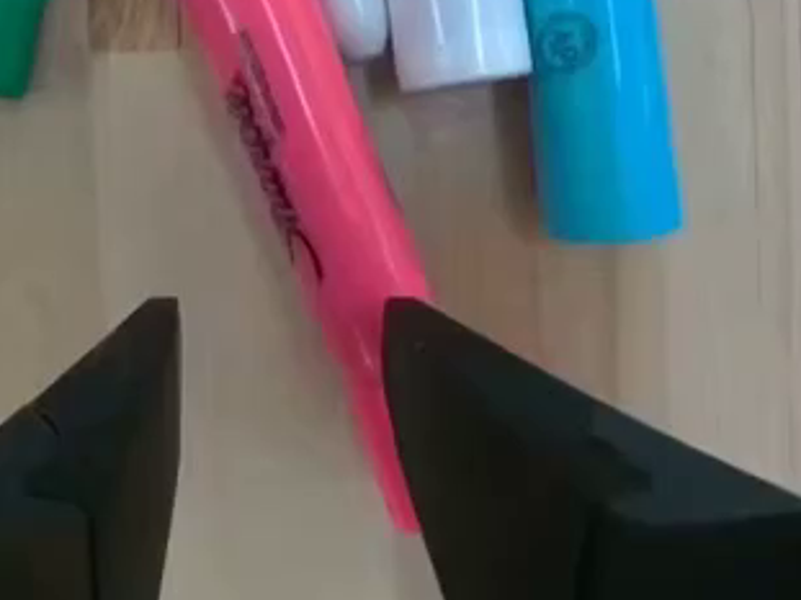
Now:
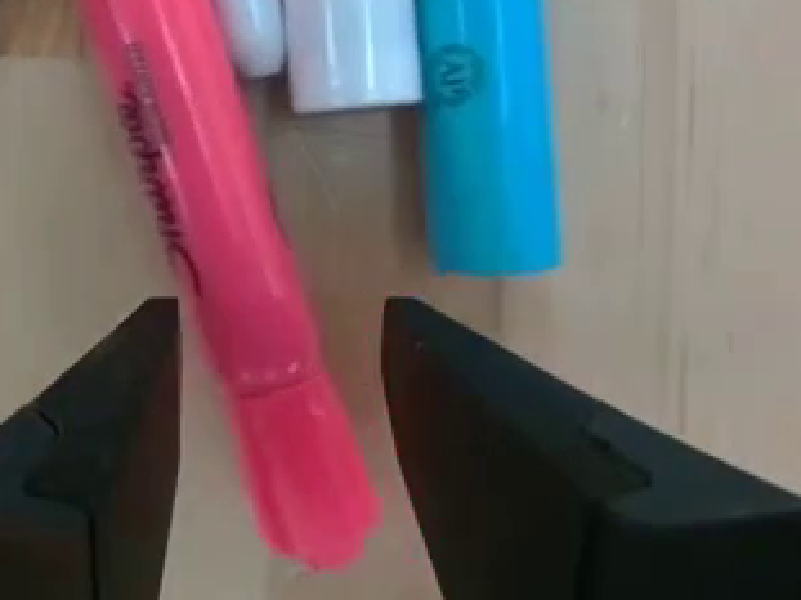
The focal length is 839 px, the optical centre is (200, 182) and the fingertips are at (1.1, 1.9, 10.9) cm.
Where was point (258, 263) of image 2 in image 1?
[376, 245]
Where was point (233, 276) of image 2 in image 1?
[351, 259]
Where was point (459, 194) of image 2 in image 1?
[574, 163]
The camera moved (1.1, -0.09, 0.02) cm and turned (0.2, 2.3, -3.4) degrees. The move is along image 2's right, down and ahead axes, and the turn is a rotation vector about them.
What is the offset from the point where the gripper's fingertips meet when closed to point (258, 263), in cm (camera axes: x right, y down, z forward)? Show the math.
Same point in image 1: (376, 245)
Lens distortion: small
With the camera's turn undone = (376, 245) rotated by (-0.2, -2.3, 3.4) degrees = (337, 257)
Parallax in x = 337 - 258 = 79 px
Pixels from centre = 337 - 200 = 137 px
Depth = (focal length * move right - pixels from centre * move ahead) / parallax = (839 * 1.1 - 137 * 0.02) / 79 = (922.9 - 2.74) / 79 = 920.16 / 79 = 11.6 cm
Right of the camera = (x - centre x) * depth / focal length = (258 - 200) * 11.6 / 839 = 0.8 cm
Down from the camera = (y - centre y) * depth / focal length = (263 - 182) * 11.6 / 839 = 1.1 cm
Offset = (right, down, depth) - fingertips = (0.8, 1.1, 11.6) - (1.1, 1.9, 10.9) = (-0.3, -0.8, 0.7) cm
Between the fingers? maybe
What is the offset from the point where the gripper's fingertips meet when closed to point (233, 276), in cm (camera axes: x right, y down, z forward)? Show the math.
Same point in image 1: (351, 259)
Lens distortion: small
With the camera's turn undone = (351, 259) rotated by (-0.2, -2.3, 3.4) degrees = (312, 269)
Parallax in x = 312 - 233 = 79 px
Pixels from centre = 312 - 200 = 112 px
Depth = (focal length * move right - pixels from centre * move ahead) / parallax = (839 * 1.1 - 112 * 0.02) / 79 = (922.9 - 2.24) / 79 = 920.66 / 79 = 11.7 cm
Right of the camera = (x - centre x) * depth / focal length = (233 - 200) * 11.7 / 839 = 0.5 cm
Down from the camera = (y - centre y) * depth / focal length = (276 - 182) * 11.7 / 839 = 1.3 cm
Offset = (right, down, depth) - fingertips = (0.5, 1.3, 11.7) - (1.1, 1.9, 10.9) = (-0.6, -0.6, 0.8) cm
Between the fingers? maybe
